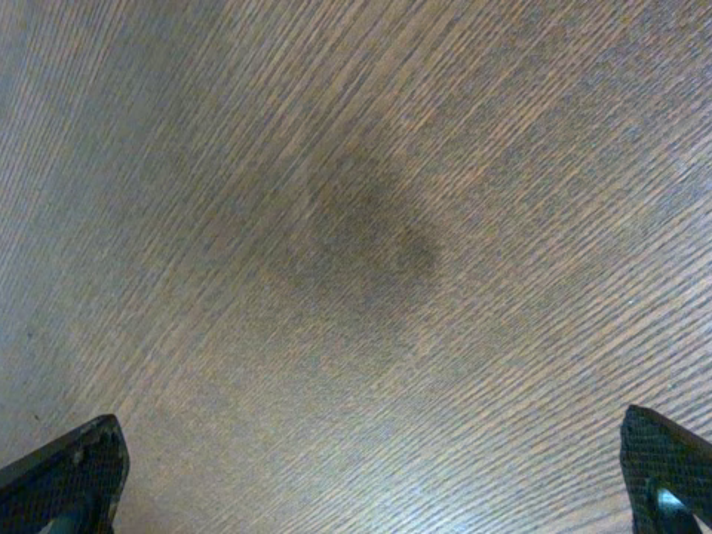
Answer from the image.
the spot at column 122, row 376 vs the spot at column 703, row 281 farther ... the spot at column 122, row 376
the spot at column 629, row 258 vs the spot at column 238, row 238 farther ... the spot at column 238, row 238
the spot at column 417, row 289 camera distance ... 173 mm
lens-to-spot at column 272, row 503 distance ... 225 mm
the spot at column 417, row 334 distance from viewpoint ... 177 mm
